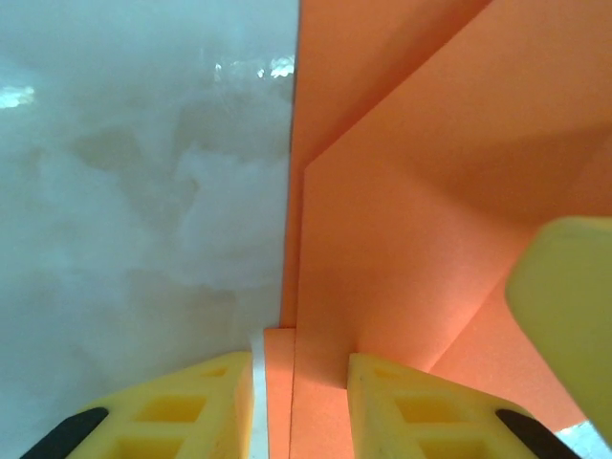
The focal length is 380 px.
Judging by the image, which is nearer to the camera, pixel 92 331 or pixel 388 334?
pixel 92 331

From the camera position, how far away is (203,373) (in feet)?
0.253

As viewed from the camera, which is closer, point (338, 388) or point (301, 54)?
point (301, 54)

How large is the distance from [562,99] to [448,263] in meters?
0.042

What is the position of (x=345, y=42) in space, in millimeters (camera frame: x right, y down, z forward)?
(8, -35, 68)

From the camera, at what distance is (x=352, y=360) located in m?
0.087

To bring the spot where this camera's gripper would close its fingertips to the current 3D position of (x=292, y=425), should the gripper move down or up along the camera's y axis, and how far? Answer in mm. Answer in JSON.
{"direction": "down", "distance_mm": 19}

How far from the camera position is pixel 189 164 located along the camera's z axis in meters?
0.068

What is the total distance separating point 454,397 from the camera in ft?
0.223

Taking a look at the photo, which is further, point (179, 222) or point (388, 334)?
point (388, 334)

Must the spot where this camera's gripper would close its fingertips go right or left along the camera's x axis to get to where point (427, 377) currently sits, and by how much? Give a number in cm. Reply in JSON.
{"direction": "right", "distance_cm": 2.5}

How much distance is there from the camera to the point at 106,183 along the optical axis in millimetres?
64

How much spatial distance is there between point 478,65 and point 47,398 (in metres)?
0.108

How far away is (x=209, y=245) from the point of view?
0.248ft

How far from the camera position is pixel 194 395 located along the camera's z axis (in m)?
0.070

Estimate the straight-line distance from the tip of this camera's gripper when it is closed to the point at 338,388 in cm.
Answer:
1.5

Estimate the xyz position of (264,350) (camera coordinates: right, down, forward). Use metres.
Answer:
(-0.009, 0.029, 0.092)

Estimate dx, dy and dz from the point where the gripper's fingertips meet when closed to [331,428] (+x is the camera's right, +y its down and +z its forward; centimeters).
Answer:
(0.8, 2.3, 1.5)

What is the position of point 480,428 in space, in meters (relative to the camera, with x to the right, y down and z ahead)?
(0.028, 0.031, 0.058)

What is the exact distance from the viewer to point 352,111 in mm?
74

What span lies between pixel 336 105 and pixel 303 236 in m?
0.027

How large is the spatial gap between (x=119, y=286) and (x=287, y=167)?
4.0 centimetres

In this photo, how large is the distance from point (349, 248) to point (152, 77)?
51 millimetres

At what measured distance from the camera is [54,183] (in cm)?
6.1
